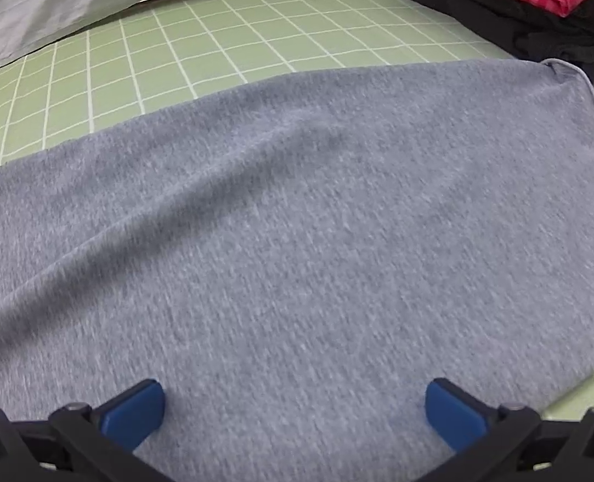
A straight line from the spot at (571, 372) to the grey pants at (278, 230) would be 16 cm long.
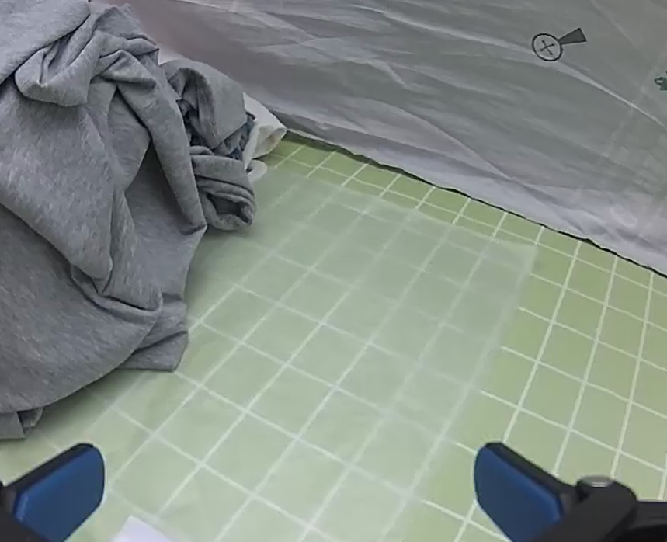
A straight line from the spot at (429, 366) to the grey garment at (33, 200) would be 28 cm long.
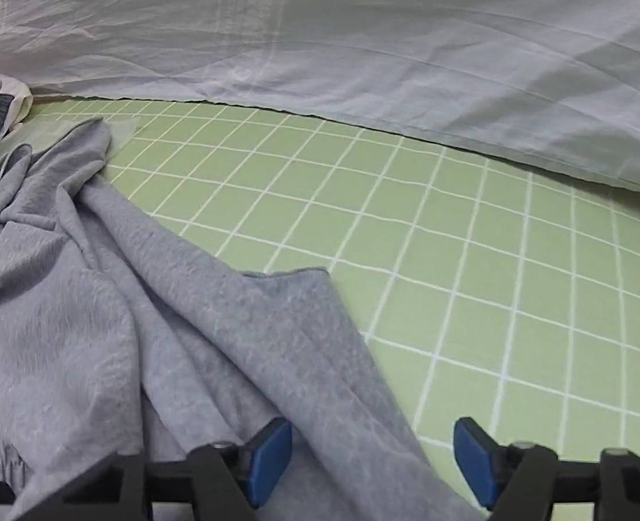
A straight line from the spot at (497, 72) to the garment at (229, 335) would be 30 cm long.
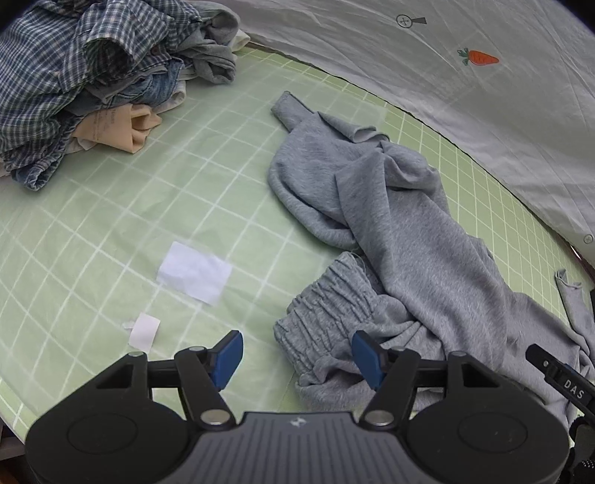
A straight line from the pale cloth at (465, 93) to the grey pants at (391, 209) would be 37 cm long.
